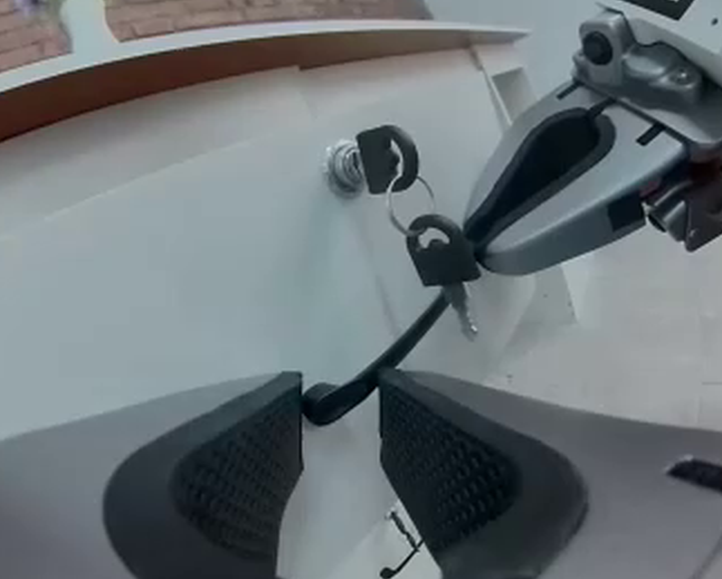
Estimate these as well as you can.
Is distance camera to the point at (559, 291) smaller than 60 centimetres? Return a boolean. False
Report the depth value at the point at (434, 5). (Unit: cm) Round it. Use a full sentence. The distance between the lens and the point at (434, 5) is 142 centimetres.
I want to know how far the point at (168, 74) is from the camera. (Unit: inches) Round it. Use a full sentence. From the lens, the point at (168, 74) is about 8 inches away.
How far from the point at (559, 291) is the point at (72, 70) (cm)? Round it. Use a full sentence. The distance of the point at (72, 70) from the point at (559, 291) is about 98 centimetres.
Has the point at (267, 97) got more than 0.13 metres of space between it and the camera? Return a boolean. True
